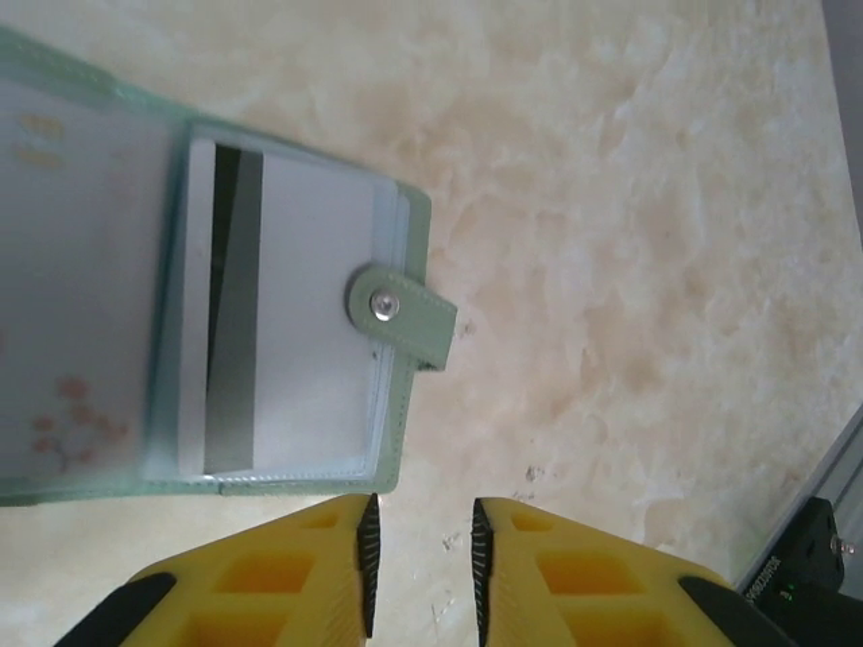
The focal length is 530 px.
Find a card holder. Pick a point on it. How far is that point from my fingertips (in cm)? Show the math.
Where the fingertips would meet: at (427, 521), depth ≈ 9.4 cm
Card holder: at (267, 380), depth ≈ 14.9 cm
Ahead = object depth - fingertip depth = 14.9 - 9.4 = 5.5 cm
Right of the fingertips ≈ -4.4 cm
Down from the fingertips ≈ -1.9 cm
Distance = sqrt(ahead^2 + right^2 + down^2) = sqrt(5.5^2 + (-4.4)^2 + (-1.9)^2) = 7.3 cm
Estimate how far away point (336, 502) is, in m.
0.086
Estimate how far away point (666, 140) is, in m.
0.284
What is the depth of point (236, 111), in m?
0.155
